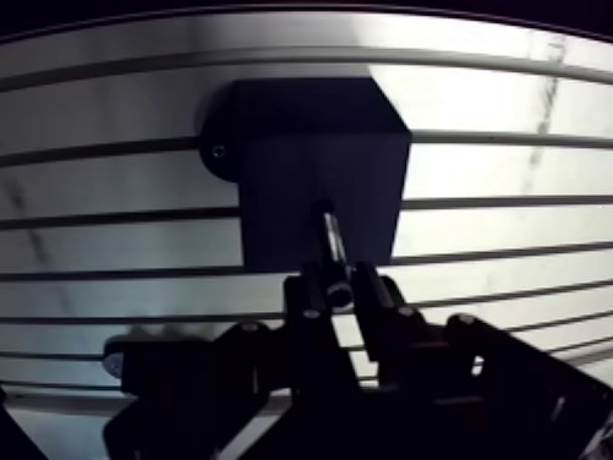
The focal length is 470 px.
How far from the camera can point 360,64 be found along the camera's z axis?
241 millimetres

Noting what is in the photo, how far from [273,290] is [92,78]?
0.192m

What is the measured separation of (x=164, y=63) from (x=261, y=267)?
0.394ft

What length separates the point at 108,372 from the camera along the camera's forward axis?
36.9 centimetres

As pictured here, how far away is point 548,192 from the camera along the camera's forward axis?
312 mm

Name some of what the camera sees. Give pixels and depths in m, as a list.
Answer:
- black block [319,153]: 0.194 m

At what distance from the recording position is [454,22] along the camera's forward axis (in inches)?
9.07

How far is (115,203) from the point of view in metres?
0.275

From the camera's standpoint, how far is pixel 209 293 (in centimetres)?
33.4

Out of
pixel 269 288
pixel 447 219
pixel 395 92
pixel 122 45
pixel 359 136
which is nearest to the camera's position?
pixel 359 136

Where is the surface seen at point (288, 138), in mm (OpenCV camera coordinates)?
(-7, -37, 189)

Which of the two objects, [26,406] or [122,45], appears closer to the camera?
[122,45]

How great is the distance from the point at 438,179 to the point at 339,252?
0.137 metres

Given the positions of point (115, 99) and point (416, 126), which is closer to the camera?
point (115, 99)

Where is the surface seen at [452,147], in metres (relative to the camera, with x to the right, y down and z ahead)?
(0.091, -0.051, 0.280)

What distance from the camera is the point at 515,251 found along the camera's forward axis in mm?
350

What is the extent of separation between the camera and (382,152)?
197 mm

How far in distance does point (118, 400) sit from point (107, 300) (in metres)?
0.147
